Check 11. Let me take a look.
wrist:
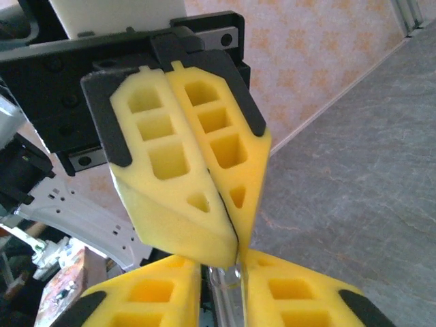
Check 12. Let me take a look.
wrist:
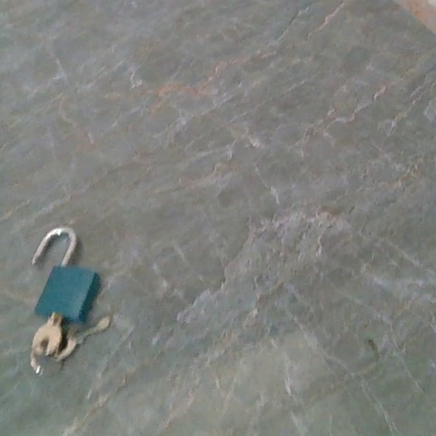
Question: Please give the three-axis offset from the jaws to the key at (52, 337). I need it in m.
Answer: 0.075 to the left, 0.087 down and 0.079 forward

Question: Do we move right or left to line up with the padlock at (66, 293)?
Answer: left

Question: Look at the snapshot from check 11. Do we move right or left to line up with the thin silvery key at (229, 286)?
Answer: right

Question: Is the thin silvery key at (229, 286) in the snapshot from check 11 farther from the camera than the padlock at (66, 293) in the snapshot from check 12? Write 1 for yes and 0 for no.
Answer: 1

